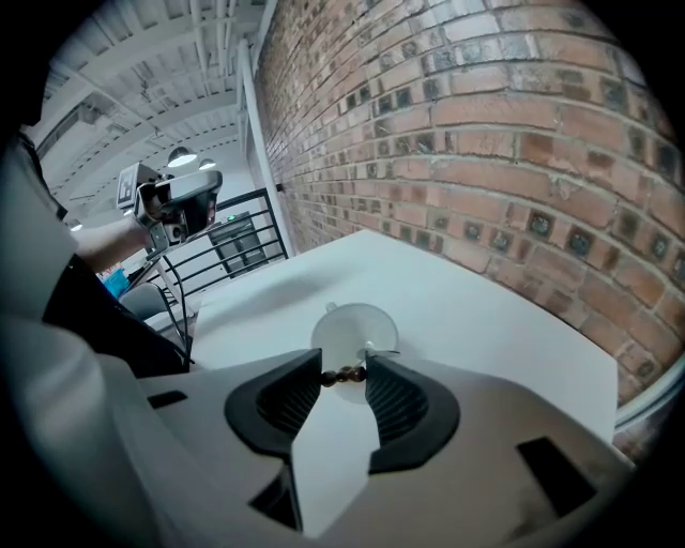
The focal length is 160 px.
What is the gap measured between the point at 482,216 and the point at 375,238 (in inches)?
12.86

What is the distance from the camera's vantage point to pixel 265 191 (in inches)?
58.75

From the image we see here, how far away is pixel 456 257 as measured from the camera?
347 mm

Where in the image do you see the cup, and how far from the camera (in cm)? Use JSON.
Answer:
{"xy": [354, 326], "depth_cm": 16.0}

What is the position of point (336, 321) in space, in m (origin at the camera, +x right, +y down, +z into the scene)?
(-0.006, 0.055, 0.164)

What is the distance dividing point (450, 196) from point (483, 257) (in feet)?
0.505

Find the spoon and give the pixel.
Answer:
[338,376]

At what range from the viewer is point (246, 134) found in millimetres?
2892

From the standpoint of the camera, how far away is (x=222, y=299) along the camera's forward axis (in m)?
0.377

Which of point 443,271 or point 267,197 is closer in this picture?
point 443,271

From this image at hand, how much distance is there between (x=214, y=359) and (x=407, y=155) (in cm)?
61.5

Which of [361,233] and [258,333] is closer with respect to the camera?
[258,333]

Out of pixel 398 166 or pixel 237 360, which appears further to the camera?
pixel 398 166

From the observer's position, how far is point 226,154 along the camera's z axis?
11.784 feet

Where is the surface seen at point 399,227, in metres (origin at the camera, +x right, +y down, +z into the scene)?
(0.179, -0.131, 0.475)

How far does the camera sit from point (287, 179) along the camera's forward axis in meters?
1.321

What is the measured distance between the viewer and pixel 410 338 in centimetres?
22.3

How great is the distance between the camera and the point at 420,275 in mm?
341

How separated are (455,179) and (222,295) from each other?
25.46 inches
